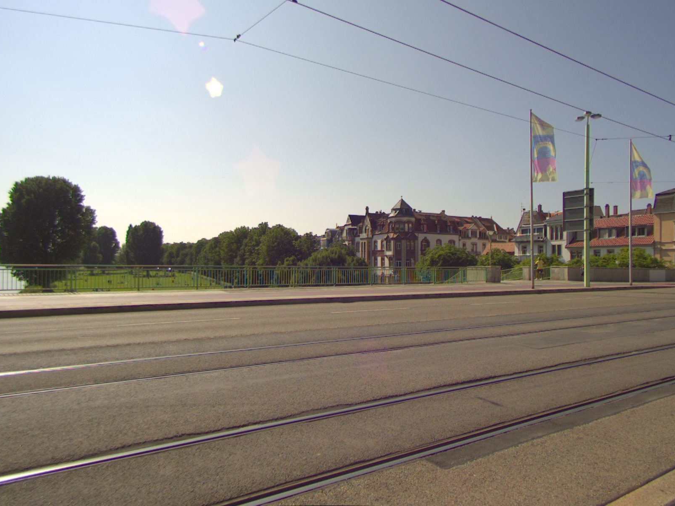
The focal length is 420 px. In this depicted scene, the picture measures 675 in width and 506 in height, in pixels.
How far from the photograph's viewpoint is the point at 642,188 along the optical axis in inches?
1162

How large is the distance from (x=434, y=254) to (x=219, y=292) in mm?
62169

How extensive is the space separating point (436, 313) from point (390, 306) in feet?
6.69

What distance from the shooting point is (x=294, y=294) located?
1565cm

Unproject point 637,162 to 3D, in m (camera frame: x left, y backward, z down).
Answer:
(-21.16, -29.76, -6.16)

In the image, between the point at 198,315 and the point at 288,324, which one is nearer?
the point at 288,324

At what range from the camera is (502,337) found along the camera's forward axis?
758 centimetres

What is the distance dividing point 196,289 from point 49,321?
7.55 m

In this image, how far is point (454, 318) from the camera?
9.82 metres

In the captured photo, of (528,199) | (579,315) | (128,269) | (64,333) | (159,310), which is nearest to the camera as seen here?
(64,333)

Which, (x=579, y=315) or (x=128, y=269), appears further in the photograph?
(x=128, y=269)

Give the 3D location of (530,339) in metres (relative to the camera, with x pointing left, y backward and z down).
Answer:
(-3.39, -7.37, 1.46)

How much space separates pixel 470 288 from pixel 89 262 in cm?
1716

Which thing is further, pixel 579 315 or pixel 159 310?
pixel 159 310

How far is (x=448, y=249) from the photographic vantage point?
244 ft

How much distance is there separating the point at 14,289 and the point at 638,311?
20.8 meters

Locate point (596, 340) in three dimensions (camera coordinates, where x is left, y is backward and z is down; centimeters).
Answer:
(-461, -749, 150)

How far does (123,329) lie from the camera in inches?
332

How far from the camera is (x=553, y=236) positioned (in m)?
68.8

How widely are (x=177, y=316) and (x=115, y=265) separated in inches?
319

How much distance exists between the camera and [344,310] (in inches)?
477

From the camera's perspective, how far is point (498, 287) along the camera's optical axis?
21.8 meters

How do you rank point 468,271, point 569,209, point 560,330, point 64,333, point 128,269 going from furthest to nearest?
point 468,271 > point 569,209 > point 128,269 > point 560,330 > point 64,333
